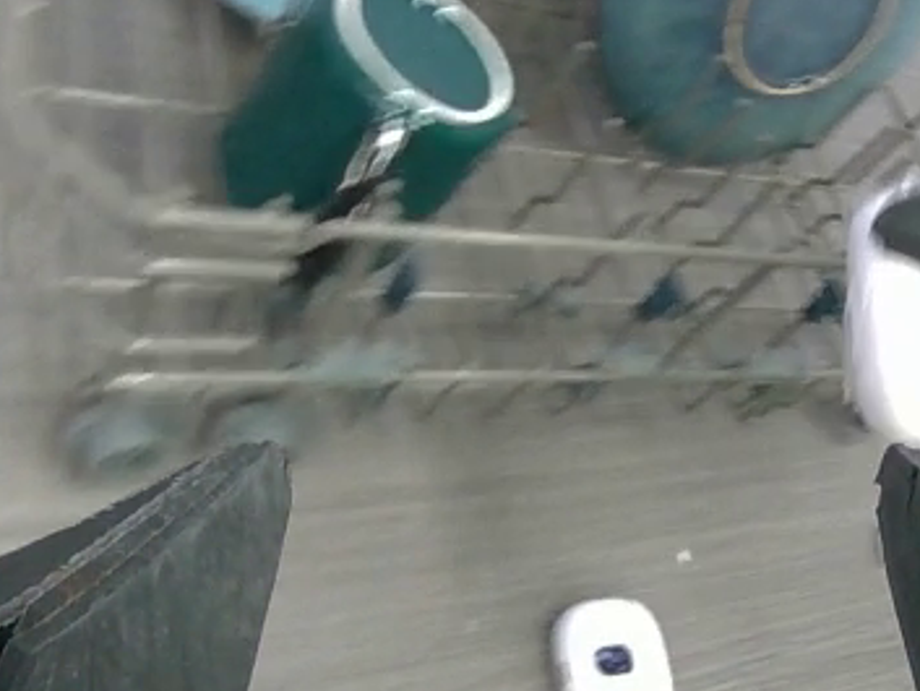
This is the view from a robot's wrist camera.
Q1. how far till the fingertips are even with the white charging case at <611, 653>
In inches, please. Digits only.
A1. 3.1

